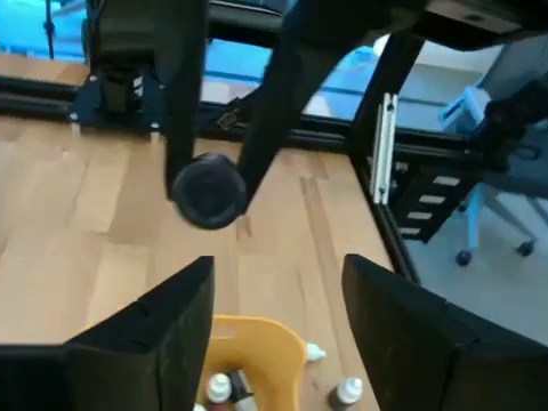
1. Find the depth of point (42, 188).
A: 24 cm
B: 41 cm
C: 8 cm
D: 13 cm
B
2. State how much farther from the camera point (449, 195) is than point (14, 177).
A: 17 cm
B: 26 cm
B
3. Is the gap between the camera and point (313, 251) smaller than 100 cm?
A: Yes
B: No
A
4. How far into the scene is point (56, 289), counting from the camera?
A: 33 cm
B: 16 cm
A
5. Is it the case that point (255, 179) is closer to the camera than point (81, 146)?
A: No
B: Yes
B
